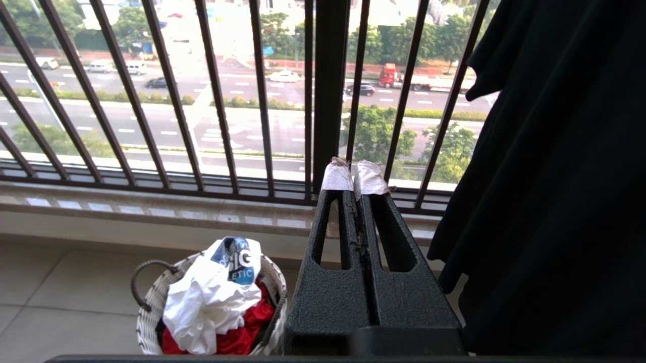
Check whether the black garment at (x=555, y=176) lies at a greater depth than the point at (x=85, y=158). No.
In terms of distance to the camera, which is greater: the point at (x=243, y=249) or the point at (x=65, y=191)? The point at (x=65, y=191).
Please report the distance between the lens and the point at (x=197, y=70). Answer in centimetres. Roughly 87.7cm.
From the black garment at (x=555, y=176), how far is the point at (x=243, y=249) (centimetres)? Roughly 67.4cm.
